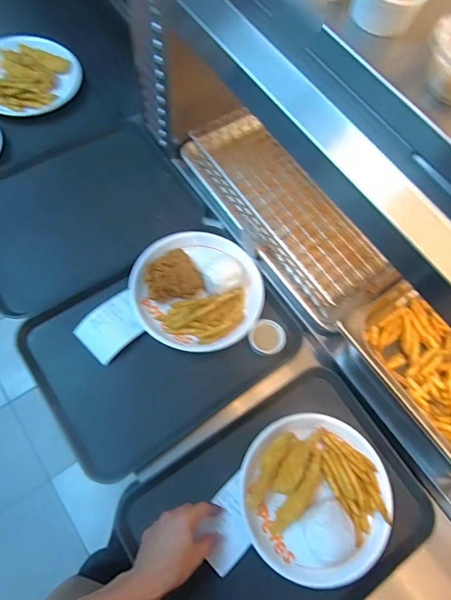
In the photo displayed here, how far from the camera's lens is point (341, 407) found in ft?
2.219

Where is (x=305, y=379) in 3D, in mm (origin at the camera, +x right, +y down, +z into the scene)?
(133, 132, 690)

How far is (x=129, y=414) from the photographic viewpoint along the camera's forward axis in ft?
2.139

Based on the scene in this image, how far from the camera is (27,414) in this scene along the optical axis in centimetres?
137.3

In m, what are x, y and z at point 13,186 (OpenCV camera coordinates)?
(-0.397, -0.213, 0.776)

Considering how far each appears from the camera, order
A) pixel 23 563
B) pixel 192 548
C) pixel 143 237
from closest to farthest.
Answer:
pixel 192 548 → pixel 143 237 → pixel 23 563

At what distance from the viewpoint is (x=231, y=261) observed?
0.712 meters

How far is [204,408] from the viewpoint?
2.143 ft

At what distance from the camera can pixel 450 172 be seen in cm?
34.7

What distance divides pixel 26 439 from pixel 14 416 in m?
0.089

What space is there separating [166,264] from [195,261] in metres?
0.075

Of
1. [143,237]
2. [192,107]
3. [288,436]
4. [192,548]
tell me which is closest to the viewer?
[192,548]

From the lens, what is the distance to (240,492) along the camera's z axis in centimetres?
59.8

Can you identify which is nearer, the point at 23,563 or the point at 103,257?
the point at 103,257

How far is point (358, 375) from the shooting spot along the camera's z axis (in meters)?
0.681

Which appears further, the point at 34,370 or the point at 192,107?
the point at 192,107

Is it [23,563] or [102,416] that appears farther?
[23,563]

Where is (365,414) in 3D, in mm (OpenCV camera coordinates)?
(225, 185, 667)

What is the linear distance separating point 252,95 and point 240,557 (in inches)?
23.14

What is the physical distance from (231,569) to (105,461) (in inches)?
9.10

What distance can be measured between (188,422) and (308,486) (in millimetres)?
201

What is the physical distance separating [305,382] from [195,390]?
0.596ft

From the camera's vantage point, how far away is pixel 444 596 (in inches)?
26.26
